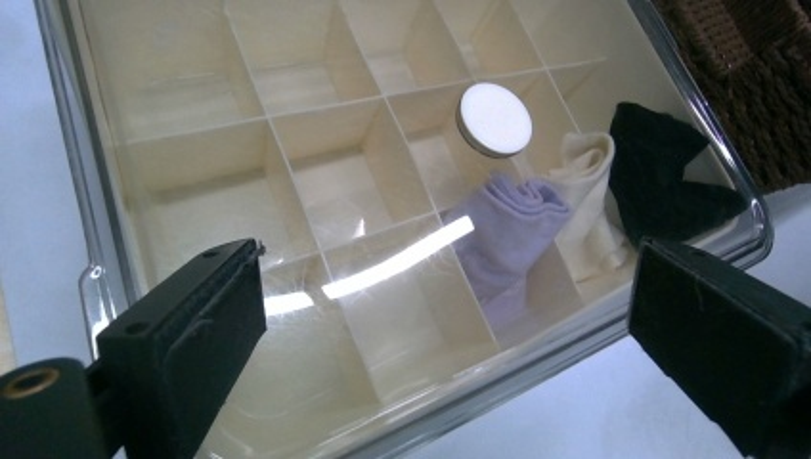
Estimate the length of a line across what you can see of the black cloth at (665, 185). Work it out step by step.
Physical size ≈ 8.4 cm
Endpoints: (615, 106), (697, 235)
Size in the image = √((697 − 615)² + (235 − 106)²) = 153 px
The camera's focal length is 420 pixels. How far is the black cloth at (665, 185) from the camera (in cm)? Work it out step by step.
Depth = focal length × physical size / size in the image = 420 × 8.4 / 153 = 23.1 cm
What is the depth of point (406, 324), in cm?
22.1
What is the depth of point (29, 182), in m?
0.18
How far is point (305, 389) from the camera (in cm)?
19.4
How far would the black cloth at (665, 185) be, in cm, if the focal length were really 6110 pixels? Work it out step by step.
Depth = focal length × physical size / size in the image = 6110 × 8.4 / 153 = 335.5 cm
